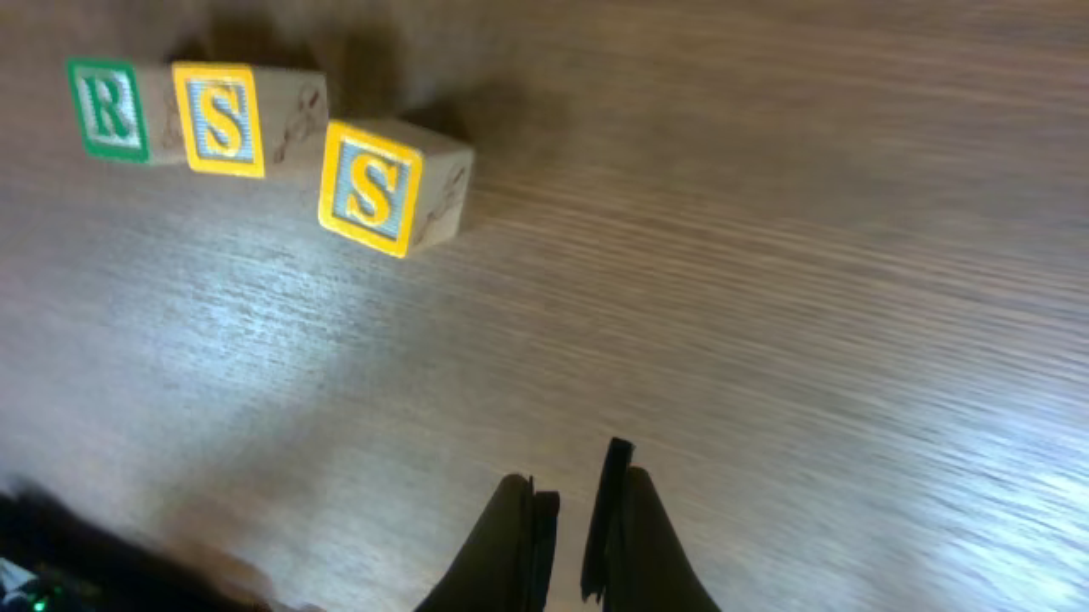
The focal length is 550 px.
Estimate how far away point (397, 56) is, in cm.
17.6
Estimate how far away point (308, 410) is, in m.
0.237
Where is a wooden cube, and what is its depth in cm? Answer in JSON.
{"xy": [395, 175], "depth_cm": 15.4}
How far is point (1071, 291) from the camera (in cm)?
13.5
